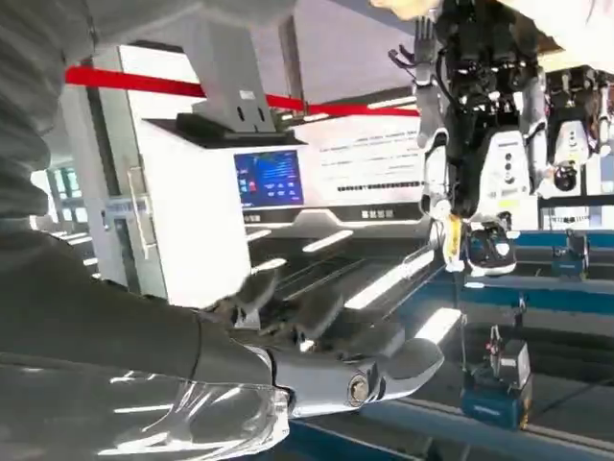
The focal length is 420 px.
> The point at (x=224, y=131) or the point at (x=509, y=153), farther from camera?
the point at (x=509, y=153)
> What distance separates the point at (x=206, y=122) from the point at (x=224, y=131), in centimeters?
approximately 8 centimeters
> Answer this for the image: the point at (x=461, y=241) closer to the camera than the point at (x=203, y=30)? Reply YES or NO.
NO
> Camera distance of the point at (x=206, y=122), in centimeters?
approximately 137 centimeters
